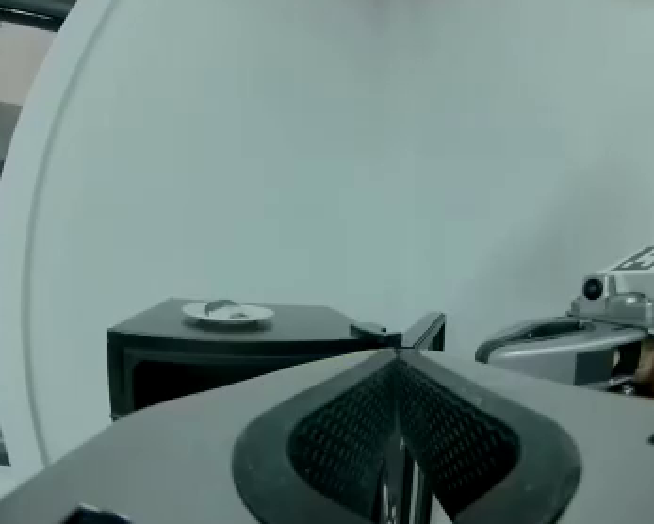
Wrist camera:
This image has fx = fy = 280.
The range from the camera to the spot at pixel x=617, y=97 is 361 millimeters.
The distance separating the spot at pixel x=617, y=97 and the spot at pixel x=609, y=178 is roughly 206 millimeters.
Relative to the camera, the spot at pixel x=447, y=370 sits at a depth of 92 millimeters.
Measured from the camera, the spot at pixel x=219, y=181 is 742 millimeters away.
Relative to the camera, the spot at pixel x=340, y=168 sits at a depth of 910 millimeters.
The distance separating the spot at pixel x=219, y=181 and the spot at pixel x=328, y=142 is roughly 371 millimeters.
